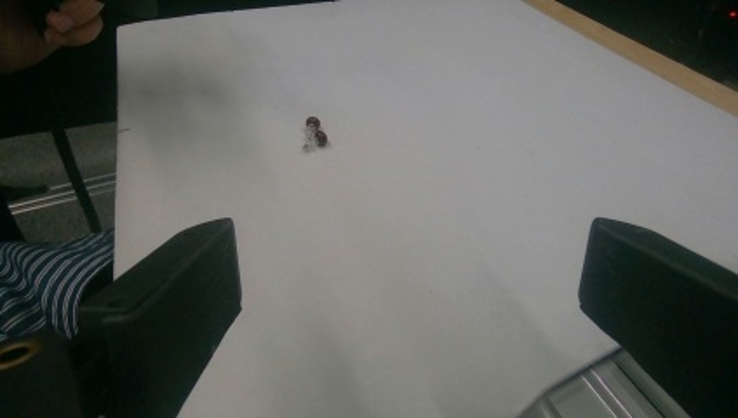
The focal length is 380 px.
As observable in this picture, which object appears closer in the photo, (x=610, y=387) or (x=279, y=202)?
(x=610, y=387)

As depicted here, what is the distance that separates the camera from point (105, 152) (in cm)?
116.5

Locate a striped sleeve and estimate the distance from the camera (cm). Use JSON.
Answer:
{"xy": [44, 283], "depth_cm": 27.7}

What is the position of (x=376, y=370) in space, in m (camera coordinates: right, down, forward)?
(0.004, 0.076, 0.179)

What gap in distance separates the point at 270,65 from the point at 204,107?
0.289 feet

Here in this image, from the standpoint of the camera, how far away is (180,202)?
246 millimetres

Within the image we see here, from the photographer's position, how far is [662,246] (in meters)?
0.076

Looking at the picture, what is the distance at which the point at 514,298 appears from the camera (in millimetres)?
207

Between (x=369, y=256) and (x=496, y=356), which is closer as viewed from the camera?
(x=496, y=356)

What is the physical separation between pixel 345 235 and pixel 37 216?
46.58 inches

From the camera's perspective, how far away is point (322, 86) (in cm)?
35.0

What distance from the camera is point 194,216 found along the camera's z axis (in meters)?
0.237

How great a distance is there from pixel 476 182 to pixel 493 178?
1.4 centimetres

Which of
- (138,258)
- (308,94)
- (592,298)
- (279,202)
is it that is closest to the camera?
(592,298)

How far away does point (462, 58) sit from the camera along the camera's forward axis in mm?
398

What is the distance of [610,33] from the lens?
446 mm

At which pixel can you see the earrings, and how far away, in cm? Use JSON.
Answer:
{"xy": [315, 133], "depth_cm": 29.2}

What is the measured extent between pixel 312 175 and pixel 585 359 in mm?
196

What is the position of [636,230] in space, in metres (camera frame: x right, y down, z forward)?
(0.059, 0.005, 0.083)
